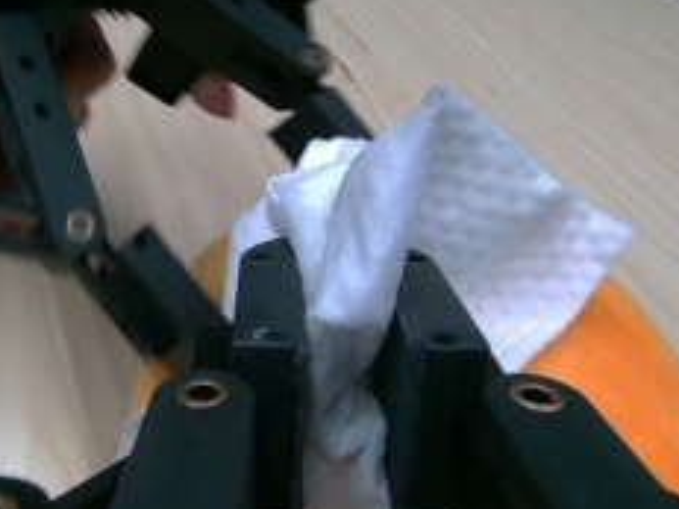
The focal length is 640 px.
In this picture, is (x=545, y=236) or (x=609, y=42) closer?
(x=545, y=236)

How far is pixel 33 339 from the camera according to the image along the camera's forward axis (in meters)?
0.207

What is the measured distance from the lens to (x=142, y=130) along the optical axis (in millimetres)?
295

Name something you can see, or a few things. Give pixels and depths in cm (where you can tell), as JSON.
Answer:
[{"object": "toy", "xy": [645, 389]}, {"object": "crumpled white wipe", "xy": [468, 225], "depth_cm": 10.4}]

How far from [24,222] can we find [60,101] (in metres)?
0.025

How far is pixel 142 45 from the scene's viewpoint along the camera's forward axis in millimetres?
177

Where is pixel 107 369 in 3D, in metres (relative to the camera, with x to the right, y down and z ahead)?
(-0.077, 0.038, 0.206)

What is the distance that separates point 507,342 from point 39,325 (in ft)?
0.538

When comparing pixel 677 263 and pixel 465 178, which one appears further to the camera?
pixel 677 263

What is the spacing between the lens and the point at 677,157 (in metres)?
0.370

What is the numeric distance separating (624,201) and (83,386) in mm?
267

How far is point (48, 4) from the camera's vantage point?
13.2 centimetres

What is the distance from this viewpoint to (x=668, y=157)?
14.48 inches

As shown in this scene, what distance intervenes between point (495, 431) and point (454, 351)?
0.034 feet

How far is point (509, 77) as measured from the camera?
39.7cm

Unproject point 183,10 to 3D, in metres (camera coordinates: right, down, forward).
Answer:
(-0.037, -0.058, 0.148)

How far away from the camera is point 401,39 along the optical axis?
15.90 inches

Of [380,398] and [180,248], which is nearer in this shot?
[380,398]
